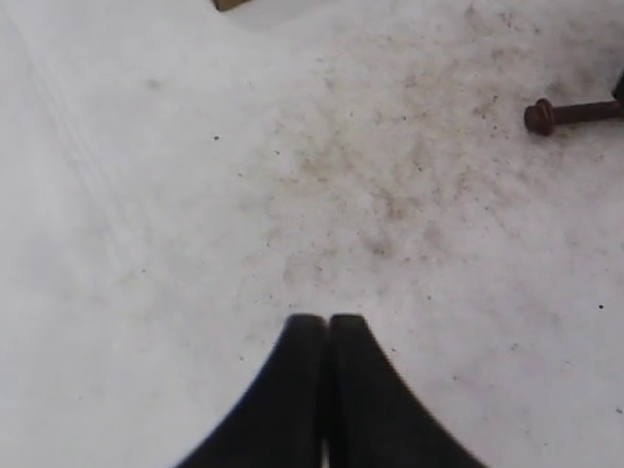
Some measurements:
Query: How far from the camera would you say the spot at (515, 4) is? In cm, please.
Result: 39.4 centimetres
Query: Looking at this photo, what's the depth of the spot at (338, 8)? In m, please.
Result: 0.396 metres
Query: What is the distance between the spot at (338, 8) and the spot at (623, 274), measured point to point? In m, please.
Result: 0.223 metres
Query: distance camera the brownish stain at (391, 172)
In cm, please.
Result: 34.3 centimetres
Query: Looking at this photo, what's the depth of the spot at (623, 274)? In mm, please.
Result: 316 millimetres
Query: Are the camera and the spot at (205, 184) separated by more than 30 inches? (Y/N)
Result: N
